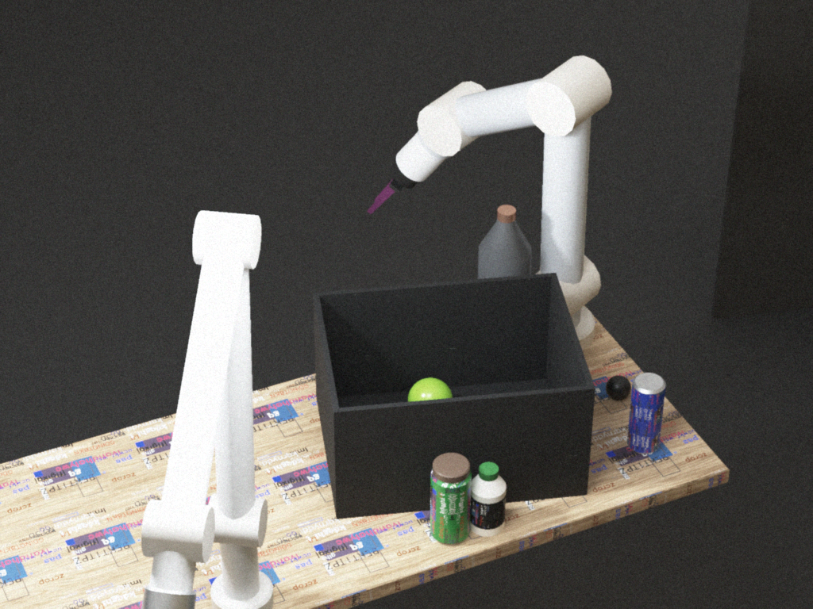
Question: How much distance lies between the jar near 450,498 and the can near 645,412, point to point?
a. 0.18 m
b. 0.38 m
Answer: b

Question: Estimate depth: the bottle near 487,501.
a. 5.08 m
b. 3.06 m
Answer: b

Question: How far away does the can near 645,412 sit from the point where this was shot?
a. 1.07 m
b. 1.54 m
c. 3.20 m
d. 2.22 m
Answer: c

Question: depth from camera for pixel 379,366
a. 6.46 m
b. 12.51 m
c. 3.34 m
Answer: c

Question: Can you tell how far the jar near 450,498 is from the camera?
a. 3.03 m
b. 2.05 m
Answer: a

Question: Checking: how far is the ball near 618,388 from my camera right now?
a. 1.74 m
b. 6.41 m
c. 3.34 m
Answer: c

